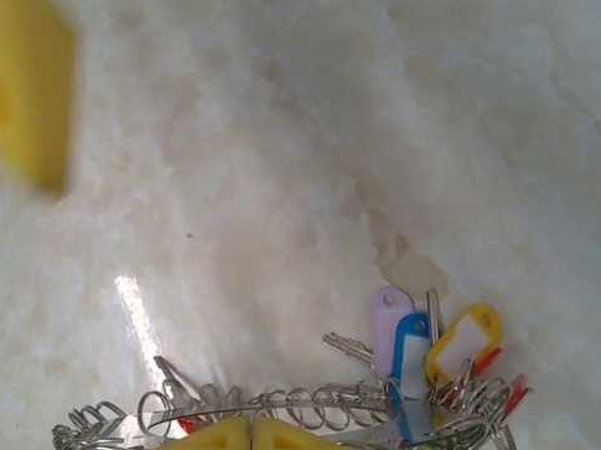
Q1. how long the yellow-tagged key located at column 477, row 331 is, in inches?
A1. 1.8

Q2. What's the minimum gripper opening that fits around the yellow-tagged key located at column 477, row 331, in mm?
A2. 20

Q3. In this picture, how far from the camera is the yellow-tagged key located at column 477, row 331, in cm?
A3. 22.8

